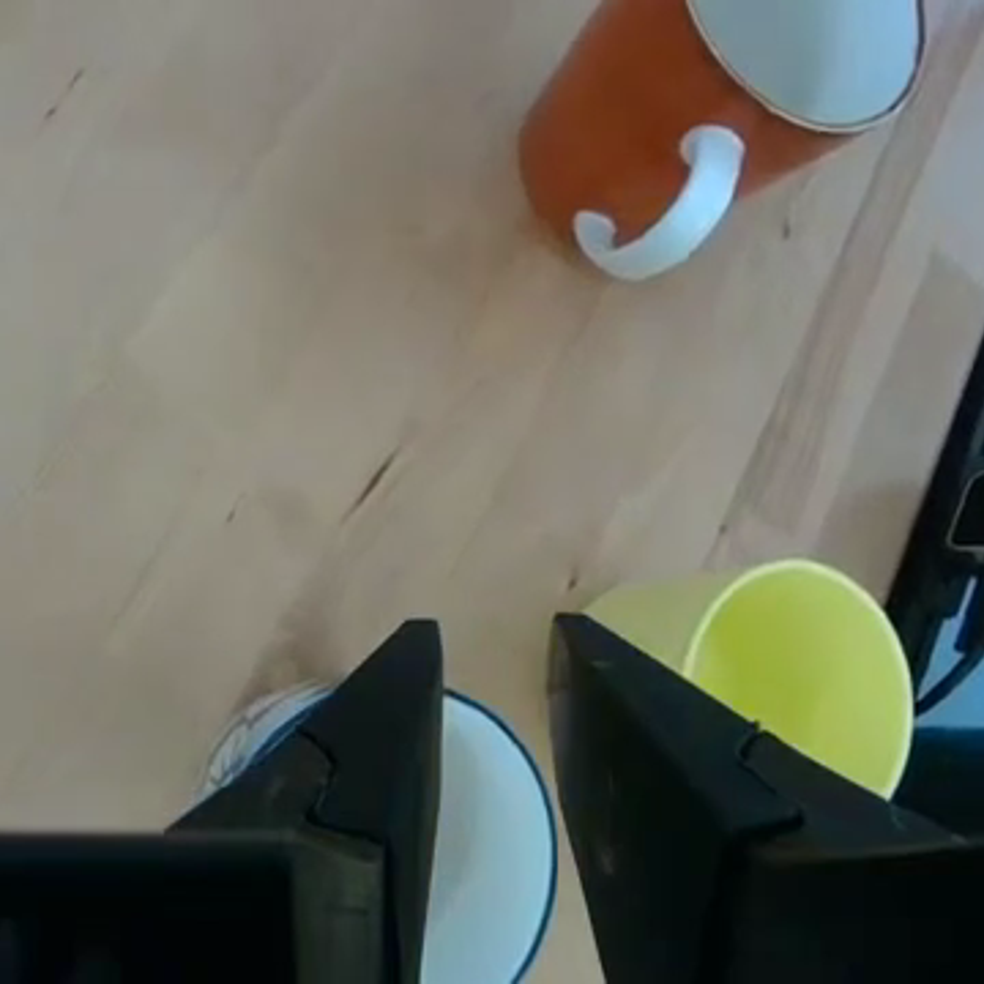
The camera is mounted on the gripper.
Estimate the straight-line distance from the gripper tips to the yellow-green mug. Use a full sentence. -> The gap between the jaw tips and the yellow-green mug is about 223 mm.
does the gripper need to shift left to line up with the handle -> Nope.
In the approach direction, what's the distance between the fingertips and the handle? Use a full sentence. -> The forward distance from the fingertips along the gripper's pointing direction to the handle is 187 mm.
